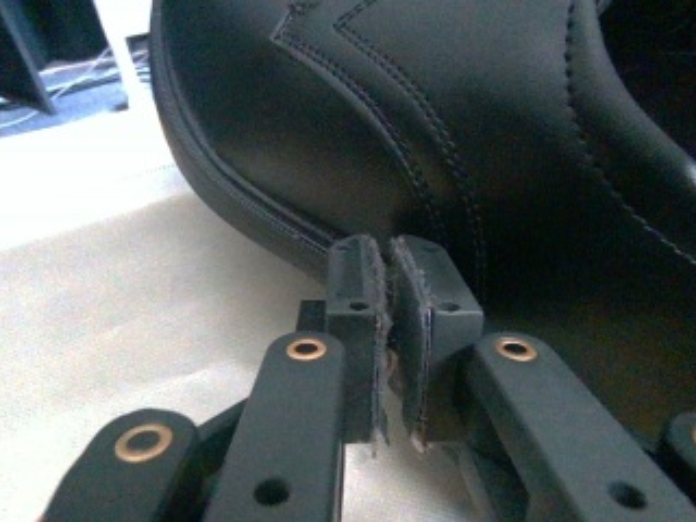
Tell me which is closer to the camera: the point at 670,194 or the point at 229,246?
the point at 670,194

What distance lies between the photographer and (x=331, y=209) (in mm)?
103

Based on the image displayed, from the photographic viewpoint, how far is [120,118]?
29.9cm

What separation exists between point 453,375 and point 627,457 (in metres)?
0.028

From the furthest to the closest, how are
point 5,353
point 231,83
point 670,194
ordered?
point 5,353 > point 231,83 > point 670,194

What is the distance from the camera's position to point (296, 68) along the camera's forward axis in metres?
0.095

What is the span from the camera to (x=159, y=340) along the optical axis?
181 mm

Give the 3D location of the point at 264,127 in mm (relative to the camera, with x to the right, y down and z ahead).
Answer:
(-19, -30, 104)

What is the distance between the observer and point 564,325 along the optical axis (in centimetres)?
8.5

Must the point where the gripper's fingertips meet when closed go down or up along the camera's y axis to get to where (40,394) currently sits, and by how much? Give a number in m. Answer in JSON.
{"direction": "down", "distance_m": 0.040}

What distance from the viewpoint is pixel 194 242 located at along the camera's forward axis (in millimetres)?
218

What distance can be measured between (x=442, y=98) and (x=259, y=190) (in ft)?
0.160

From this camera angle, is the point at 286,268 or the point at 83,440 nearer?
the point at 83,440

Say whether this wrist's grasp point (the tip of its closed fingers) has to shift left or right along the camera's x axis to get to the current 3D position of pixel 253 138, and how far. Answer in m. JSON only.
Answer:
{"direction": "left", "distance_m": 0.029}

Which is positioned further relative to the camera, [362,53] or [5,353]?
[5,353]

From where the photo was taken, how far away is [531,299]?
8.7 cm

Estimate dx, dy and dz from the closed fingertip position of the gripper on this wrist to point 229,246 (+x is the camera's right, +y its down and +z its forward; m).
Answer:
(-0.062, -0.014, 0.103)

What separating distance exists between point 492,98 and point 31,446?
0.172 metres

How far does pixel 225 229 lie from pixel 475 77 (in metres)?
0.166

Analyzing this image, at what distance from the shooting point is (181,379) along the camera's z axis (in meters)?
0.169

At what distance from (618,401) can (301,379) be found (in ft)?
0.196

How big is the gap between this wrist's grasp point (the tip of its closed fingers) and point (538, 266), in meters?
0.040

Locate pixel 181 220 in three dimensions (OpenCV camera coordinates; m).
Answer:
(-0.081, -0.020, 0.228)

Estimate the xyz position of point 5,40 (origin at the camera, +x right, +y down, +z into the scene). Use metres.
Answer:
(-1.079, -0.695, 1.455)

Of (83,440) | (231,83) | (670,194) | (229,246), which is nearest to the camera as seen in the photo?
(670,194)

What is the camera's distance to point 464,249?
0.091m

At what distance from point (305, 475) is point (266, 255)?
0.169 metres
